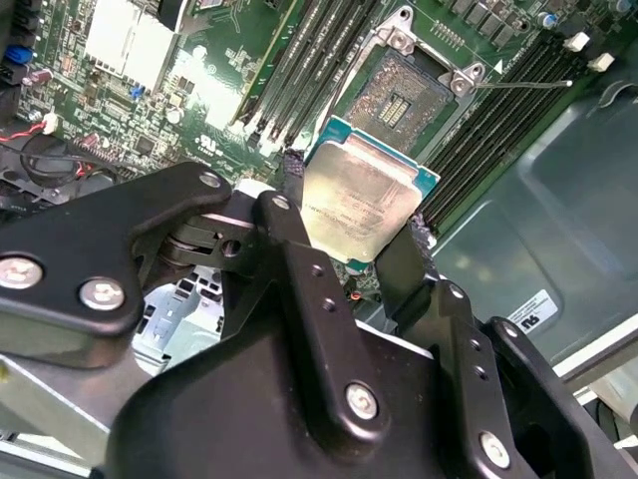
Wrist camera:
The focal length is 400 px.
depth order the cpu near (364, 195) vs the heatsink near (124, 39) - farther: the heatsink
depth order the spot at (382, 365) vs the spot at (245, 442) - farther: the spot at (382, 365)
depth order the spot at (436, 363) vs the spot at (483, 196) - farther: the spot at (483, 196)
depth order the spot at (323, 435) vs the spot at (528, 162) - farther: the spot at (528, 162)
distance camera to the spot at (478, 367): 9 centimetres
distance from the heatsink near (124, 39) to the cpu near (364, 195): 19 centimetres
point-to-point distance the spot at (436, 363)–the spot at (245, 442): 5 centimetres
